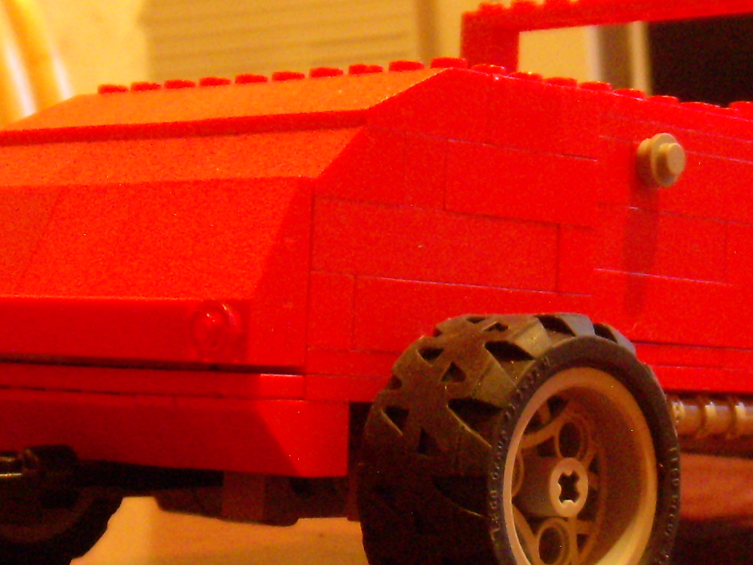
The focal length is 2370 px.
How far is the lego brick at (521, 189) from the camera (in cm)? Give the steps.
Opposite edges: (445, 175), (596, 193)
Actual span ≈ 2.1 cm
Span in pixels = √((596 − 445)² + (193 − 175)²) = 152 px
Distance = focal length × actual span / span in pixels = 2370 × 2.1 / 152 = 32.7 cm
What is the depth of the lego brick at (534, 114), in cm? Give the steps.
Opposite edges: (487, 106), (598, 121)
Actual span ≈ 1.6 cm
Span in pixels = √((598 − 487)² + (121 − 106)²) = 112 px
Distance = focal length × actual span / span in pixels = 2370 × 1.6 / 112 = 33.9 cm
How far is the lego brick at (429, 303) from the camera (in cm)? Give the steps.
Opposite edges: (354, 285), (588, 303)
Actual span ≈ 3.2 cm
Span in pixels = √((588 − 354)² + (303 − 285)²) = 235 px
Distance = focal length × actual span / span in pixels = 2370 × 3.2 / 235 = 32.3 cm
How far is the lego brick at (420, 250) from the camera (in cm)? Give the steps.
Opposite edges: (312, 232), (556, 258)
Actual span ≈ 3.3 cm
Span in pixels = √((556 − 312)² + (258 − 232)²) = 245 px
Distance = focal length × actual span / span in pixels = 2370 × 3.3 / 245 = 31.9 cm
